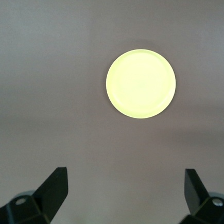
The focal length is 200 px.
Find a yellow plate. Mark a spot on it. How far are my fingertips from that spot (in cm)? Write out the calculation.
Where the fingertips would meet: pixel (128, 173), depth ~ 16.4 cm
Yellow plate: pixel (141, 83), depth ~ 54.3 cm
Ahead = object depth - fingertip depth = 54.3 - 16.4 = 37.9 cm
Right of the fingertips ~ 1.1 cm
Down from the fingertips ~ -10.7 cm
Straight-line distance = sqrt(ahead**2 + right**2 + down**2) = sqrt(37.9**2 + 1.1**2 + (-10.7)**2) = 39.4 cm
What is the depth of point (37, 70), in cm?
53.1
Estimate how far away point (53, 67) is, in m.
0.530
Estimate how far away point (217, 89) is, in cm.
55.6
